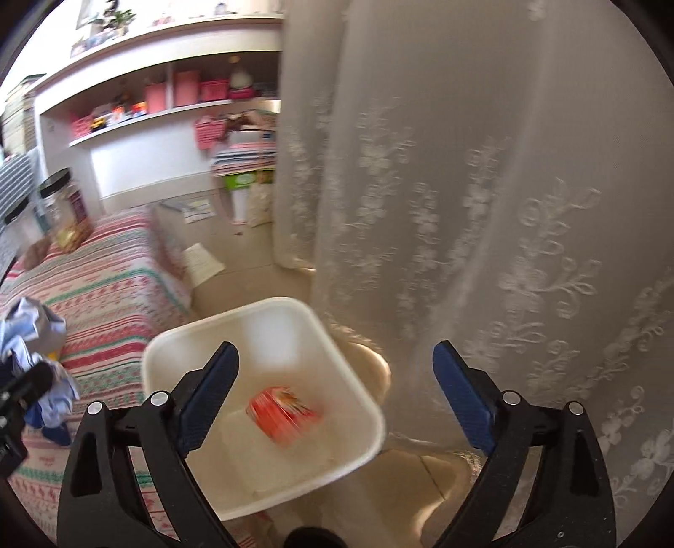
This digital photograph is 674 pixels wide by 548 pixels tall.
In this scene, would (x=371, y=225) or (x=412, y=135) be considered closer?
(x=412, y=135)

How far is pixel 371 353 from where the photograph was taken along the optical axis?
1.795ft

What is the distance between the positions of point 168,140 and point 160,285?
92.9 centimetres

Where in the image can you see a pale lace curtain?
(485,190)

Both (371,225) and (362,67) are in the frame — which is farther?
(371,225)

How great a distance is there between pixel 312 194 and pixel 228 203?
2.074 feet

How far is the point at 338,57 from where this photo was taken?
1.143ft

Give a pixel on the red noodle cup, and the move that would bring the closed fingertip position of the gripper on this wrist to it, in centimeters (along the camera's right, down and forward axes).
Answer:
(282, 415), offset (-9.0, 19.2, 24.3)

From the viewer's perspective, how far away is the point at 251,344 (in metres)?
0.33

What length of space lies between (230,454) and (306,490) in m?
0.27

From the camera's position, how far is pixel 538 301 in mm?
128

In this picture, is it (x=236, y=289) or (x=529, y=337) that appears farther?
(x=236, y=289)

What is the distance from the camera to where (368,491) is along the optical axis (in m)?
0.34

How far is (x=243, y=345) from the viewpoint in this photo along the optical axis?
0.32 m

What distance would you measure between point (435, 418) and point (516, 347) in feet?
0.49

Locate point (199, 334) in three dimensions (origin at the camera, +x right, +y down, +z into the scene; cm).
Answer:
(-16.5, 7.1, 27.2)

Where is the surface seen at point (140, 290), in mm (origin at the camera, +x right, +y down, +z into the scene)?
(-282, 22, 294)

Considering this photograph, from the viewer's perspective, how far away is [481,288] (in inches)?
7.32

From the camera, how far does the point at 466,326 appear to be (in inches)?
7.87

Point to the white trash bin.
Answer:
(362, 405)
